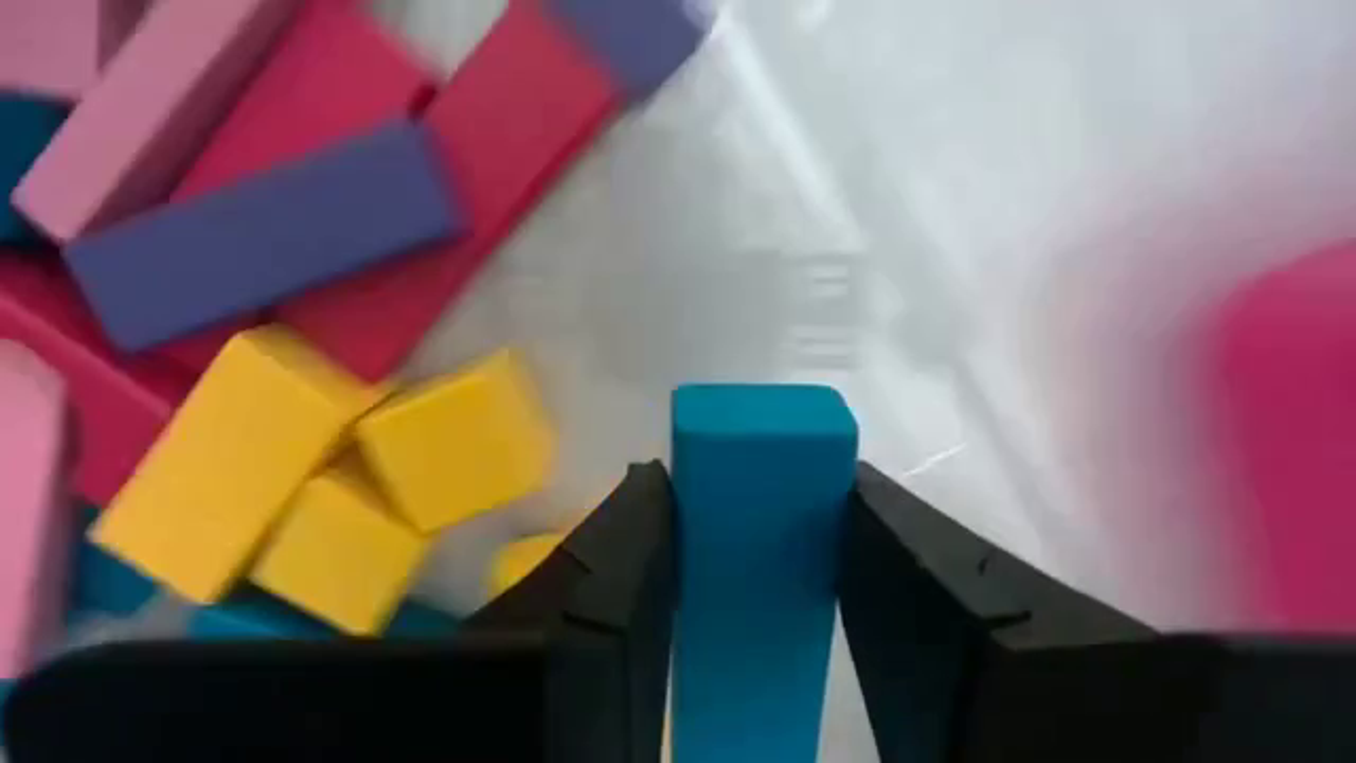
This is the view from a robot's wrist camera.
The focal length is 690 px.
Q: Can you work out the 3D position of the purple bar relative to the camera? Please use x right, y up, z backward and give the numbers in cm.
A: [-8.7, 3.2, -14.6]
